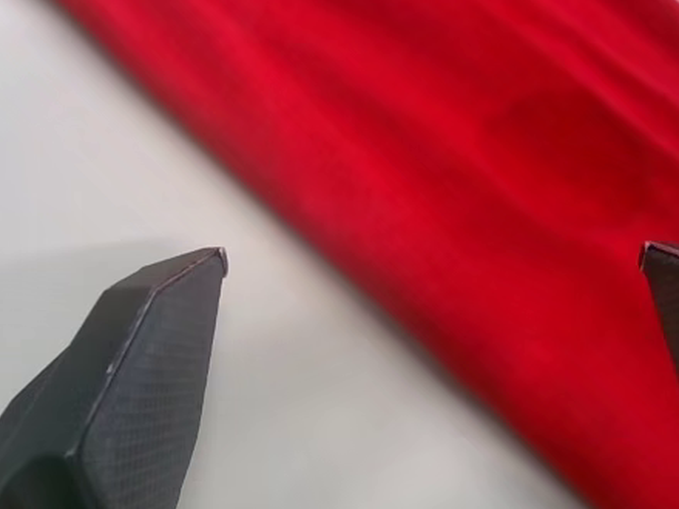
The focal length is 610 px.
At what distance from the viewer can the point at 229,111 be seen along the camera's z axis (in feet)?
0.40

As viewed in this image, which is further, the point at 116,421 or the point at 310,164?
the point at 310,164

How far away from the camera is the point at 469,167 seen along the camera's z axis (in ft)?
0.41

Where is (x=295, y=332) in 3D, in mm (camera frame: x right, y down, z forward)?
(-8, 14, 109)

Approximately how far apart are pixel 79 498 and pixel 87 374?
0.01 metres

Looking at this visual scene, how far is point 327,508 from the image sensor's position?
0.334ft

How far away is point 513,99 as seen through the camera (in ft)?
0.45

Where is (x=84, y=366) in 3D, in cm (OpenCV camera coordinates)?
(-2.6, 1.1, 6.5)

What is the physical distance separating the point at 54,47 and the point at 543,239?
0.11m

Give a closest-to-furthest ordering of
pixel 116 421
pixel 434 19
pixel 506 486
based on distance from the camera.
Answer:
pixel 116 421 < pixel 506 486 < pixel 434 19

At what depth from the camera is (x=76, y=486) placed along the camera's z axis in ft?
0.19

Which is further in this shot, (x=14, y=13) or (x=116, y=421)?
(x=14, y=13)

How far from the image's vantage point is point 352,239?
0.11 meters

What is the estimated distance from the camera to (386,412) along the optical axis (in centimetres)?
10.9

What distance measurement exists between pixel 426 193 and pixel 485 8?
0.189 feet

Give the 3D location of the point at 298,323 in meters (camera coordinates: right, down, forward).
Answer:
(-0.007, 0.012, 0.108)

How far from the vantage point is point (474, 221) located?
0.12m

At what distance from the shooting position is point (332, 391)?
0.11m

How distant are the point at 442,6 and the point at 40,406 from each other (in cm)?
12.3

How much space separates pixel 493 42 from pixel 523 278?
0.06m

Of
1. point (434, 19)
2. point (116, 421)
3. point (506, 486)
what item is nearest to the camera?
point (116, 421)

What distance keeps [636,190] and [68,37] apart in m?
0.13
